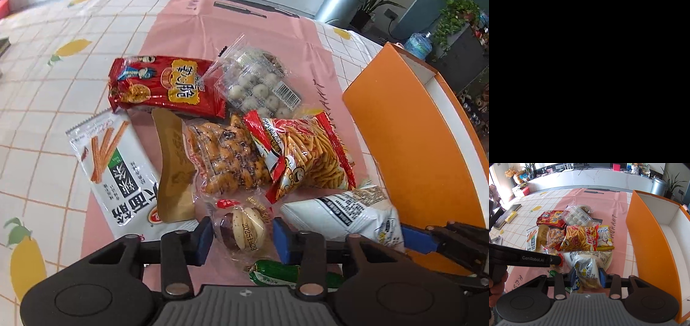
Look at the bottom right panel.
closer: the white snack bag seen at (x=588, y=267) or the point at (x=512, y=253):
the point at (x=512, y=253)
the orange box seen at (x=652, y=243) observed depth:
143 mm
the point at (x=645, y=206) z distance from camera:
151 mm
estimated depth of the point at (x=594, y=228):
226 mm
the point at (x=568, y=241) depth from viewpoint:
198 mm
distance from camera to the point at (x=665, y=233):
257 mm
